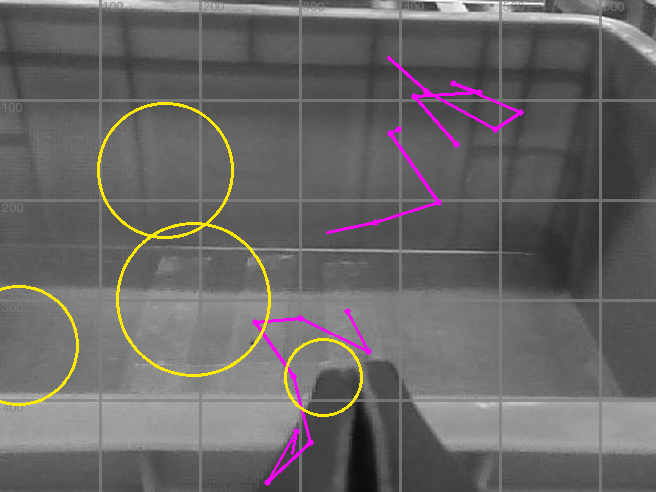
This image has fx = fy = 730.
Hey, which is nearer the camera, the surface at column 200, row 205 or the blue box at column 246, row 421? The blue box at column 246, row 421.
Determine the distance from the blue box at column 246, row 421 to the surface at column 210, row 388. Roughly 22.5 centimetres.
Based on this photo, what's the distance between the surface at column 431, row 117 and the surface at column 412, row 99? Roughly 1.6 centimetres.
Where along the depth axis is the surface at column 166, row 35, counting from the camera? Roughly 39.5 centimetres.
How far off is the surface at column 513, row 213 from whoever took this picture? Roughly 45.6 centimetres.
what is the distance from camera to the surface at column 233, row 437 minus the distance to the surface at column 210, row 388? Roughly -22.1 centimetres.
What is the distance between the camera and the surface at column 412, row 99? Roughly 41.5 centimetres.
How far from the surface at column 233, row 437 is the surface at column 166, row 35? Roughly 30.2 centimetres.
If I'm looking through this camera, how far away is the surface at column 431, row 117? Roughly 42.1 centimetres.
